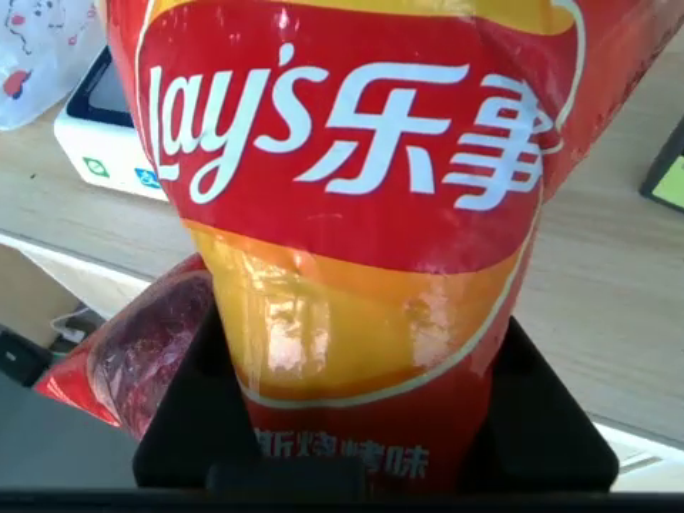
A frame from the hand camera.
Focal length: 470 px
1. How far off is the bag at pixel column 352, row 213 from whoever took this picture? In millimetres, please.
Roughly 62 mm from the viewpoint.
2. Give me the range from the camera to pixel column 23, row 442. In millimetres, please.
Maybe 1280 mm.
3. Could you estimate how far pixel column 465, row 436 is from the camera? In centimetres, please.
Approximately 7.5 cm.
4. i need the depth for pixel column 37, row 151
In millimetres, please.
Roughly 386 mm from the viewpoint.
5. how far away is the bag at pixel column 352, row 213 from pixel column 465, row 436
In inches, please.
I'd say 1.6 in.
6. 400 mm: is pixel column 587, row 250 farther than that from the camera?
no
